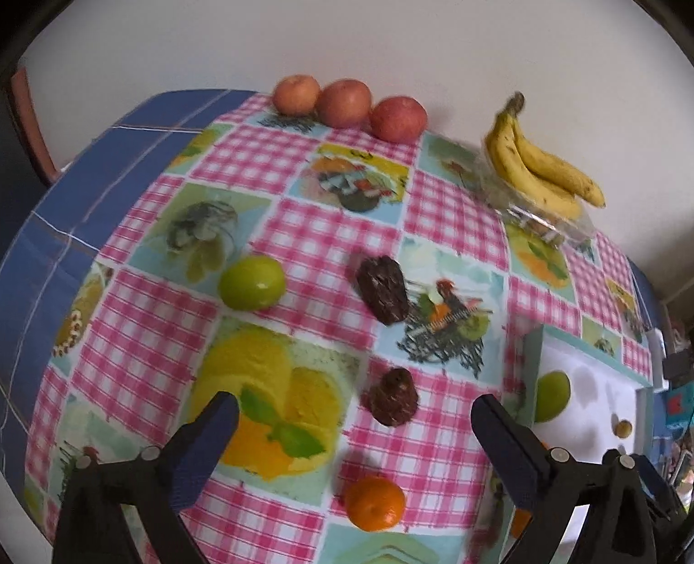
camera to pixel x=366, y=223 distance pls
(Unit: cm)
roughly 26.0 centimeters

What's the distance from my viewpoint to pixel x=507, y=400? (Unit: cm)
roughly 19.6 centimeters

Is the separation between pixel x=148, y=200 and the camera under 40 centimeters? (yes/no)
yes

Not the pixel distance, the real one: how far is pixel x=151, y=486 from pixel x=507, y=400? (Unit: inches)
roughly 9.8 inches

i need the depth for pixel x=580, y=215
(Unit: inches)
roughly 10.9 inches

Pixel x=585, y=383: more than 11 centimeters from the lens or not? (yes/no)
yes

